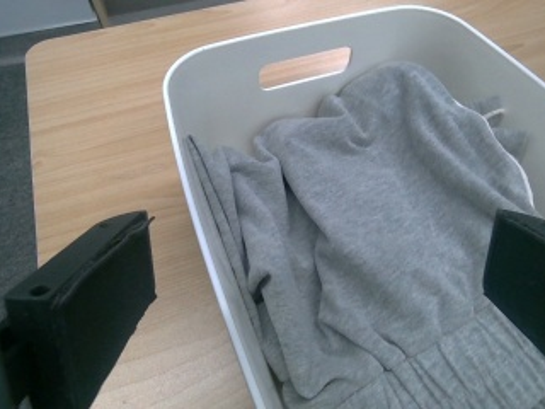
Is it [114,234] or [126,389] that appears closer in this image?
[114,234]

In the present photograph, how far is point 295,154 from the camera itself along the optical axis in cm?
24.1

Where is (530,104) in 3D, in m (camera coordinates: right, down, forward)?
(0.150, -0.058, 0.211)

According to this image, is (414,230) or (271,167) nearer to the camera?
(414,230)

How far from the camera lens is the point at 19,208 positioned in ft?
3.218

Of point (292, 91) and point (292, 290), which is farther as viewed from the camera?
point (292, 91)

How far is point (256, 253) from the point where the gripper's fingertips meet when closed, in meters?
0.075

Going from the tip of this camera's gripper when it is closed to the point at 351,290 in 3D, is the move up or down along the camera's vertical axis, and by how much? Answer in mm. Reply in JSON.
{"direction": "down", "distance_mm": 37}

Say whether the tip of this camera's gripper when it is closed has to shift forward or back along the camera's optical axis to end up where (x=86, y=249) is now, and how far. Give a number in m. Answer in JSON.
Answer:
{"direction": "back", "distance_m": 0.040}

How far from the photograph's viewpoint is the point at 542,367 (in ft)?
0.544

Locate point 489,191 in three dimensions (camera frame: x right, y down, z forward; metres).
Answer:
(0.122, -0.007, 0.205)

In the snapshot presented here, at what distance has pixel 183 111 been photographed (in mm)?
218

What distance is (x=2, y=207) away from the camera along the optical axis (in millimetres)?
983

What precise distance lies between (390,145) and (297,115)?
7.5cm

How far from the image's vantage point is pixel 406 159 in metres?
0.242

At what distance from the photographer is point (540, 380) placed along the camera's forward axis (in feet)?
0.533

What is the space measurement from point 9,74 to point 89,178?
1.321 meters

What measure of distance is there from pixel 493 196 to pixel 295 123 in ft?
0.426

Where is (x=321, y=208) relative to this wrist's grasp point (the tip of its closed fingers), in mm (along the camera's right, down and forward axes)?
(17, -5, 102)

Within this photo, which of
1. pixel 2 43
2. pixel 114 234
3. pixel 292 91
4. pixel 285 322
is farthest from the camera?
pixel 2 43

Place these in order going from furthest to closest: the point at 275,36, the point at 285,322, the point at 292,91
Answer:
the point at 292,91 → the point at 275,36 → the point at 285,322

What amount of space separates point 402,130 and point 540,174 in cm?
8.5

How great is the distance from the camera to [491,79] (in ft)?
0.753

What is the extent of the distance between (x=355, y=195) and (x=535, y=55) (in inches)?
12.17

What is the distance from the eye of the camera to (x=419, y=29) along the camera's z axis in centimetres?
25.5

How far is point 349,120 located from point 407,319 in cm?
13.5

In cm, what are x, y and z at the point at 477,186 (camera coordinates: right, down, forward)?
(11.8, -1.0, 20.9)
